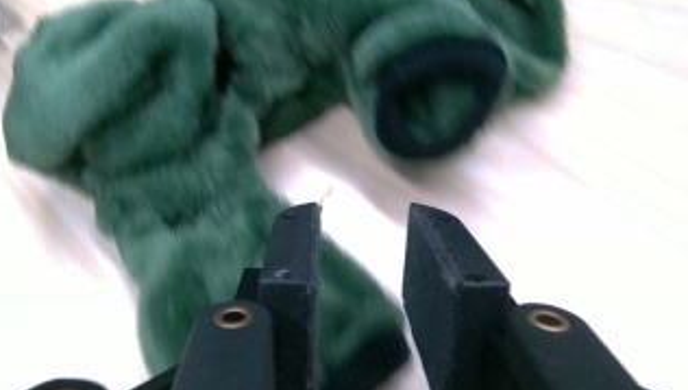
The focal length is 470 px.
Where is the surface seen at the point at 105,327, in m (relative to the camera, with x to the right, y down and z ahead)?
(-0.081, 0.045, 0.154)

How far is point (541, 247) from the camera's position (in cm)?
16.3

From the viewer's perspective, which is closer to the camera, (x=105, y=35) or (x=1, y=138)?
(x=105, y=35)

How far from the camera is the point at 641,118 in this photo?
18.9 centimetres

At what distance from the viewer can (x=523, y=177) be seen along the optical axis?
17.8 centimetres

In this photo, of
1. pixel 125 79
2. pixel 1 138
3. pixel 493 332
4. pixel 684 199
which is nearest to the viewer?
pixel 493 332

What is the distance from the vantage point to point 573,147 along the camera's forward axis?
0.603ft

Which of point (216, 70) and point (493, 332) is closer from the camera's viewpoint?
point (493, 332)

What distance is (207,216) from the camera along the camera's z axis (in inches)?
5.76

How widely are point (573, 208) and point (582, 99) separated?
5.2 cm

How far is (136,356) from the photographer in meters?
0.149

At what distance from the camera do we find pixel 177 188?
0.503 ft

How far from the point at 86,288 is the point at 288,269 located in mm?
123

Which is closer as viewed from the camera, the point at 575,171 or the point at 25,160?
the point at 25,160

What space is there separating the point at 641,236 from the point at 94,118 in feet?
0.598

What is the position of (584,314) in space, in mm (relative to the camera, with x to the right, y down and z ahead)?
(74, 37, 150)

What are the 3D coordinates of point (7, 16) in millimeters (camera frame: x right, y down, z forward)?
(-185, -99, 250)

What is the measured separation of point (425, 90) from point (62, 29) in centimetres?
12.4

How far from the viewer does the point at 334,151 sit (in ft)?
0.619

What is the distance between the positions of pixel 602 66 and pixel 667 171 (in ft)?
0.177

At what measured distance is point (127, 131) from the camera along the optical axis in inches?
5.92

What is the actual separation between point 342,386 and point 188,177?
0.281 feet

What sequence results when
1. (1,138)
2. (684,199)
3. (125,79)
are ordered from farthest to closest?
(1,138), (684,199), (125,79)
